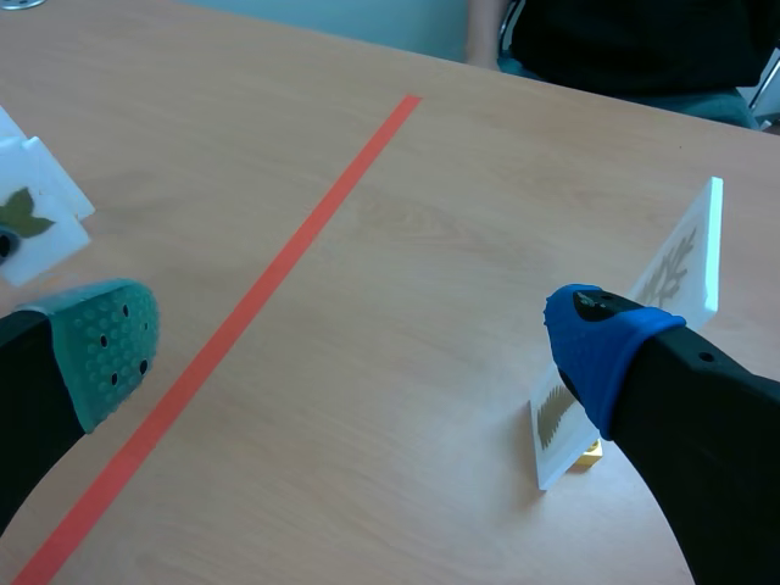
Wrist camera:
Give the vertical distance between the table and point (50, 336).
26.2 centimeters
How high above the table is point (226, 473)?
0.0 centimeters
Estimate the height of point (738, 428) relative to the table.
27.2 centimeters
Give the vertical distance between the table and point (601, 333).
25.4 centimeters
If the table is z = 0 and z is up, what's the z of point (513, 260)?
0.0 centimeters
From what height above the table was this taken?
33.5 centimeters
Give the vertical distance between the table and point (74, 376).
25.3 centimeters
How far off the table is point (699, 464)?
26.2 centimeters
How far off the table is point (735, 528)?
26.3 centimeters
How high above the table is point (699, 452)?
26.3 centimeters
